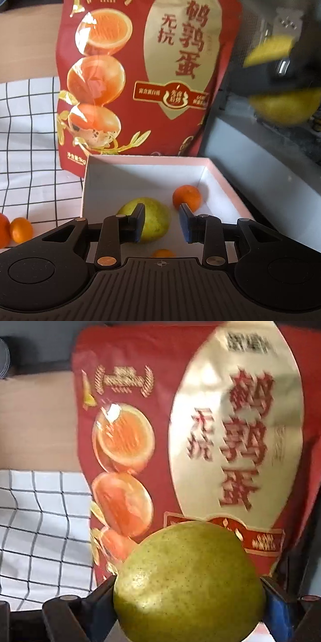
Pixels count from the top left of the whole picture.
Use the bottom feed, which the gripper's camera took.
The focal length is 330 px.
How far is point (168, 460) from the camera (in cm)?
30.5
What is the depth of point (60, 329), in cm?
33.9
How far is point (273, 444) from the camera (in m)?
0.279
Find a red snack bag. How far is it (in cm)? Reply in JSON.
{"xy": [210, 436], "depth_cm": 28.5}
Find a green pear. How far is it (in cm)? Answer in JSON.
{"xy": [188, 589], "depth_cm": 10.4}
